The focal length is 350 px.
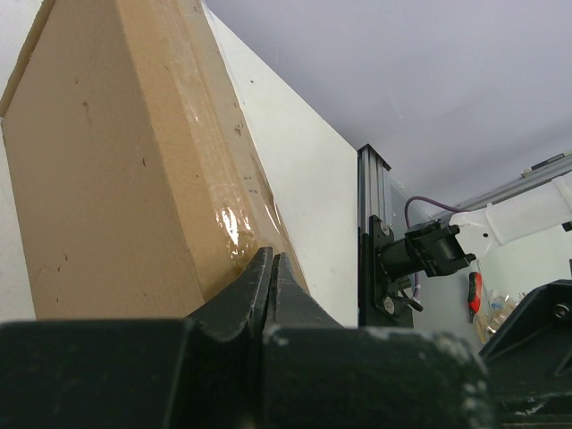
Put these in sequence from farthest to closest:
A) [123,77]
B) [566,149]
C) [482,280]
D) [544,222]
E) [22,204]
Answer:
[482,280], [566,149], [544,222], [22,204], [123,77]

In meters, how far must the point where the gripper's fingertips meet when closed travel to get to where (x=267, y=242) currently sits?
0.008

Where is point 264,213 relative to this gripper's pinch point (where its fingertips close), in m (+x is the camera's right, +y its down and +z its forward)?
(-0.004, -0.020, 0.016)

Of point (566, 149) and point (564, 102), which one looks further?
point (566, 149)

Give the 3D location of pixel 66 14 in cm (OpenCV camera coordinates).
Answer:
(-11.6, -10.8, 18.5)

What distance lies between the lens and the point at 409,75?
670mm

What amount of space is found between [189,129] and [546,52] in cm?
70.5

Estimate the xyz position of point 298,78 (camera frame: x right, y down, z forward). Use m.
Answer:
(0.028, -0.284, 0.710)

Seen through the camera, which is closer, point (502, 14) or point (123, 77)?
point (123, 77)

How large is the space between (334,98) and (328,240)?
0.349 meters

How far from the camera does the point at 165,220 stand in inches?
5.36

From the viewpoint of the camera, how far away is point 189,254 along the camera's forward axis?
4.96 inches

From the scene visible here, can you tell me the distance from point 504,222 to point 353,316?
0.258 metres

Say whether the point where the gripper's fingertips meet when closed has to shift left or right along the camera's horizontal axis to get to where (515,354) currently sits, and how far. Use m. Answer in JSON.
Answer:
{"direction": "right", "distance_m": 0.090}

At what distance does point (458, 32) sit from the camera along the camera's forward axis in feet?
1.972

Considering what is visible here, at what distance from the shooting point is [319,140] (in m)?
0.643

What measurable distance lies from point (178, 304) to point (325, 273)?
1.241 feet

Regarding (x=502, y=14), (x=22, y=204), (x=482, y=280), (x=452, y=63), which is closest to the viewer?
(x=22, y=204)

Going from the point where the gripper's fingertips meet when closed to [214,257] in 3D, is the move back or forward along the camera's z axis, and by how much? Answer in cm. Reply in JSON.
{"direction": "back", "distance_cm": 2.0}

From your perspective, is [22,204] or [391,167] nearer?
[22,204]

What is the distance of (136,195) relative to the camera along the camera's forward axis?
15.0 cm

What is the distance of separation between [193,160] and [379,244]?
528mm

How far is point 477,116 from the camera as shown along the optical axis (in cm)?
70.2

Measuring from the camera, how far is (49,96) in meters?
0.210

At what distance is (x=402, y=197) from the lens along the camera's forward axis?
818 millimetres

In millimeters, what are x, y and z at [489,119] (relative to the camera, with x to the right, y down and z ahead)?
(413, -200, 701)

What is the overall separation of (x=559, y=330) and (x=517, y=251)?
1.226 metres
